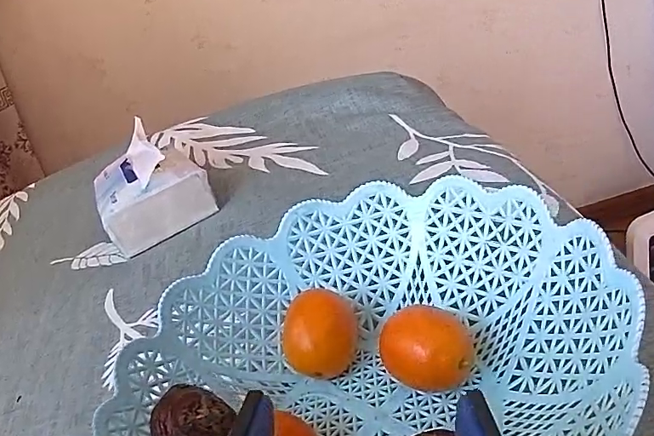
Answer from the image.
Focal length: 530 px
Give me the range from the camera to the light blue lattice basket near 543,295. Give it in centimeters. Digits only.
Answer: 22
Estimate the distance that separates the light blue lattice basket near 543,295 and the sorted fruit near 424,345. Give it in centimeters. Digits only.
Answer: 6
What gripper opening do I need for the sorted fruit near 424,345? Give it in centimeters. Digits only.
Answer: 4
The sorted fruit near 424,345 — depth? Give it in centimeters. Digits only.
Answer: 21
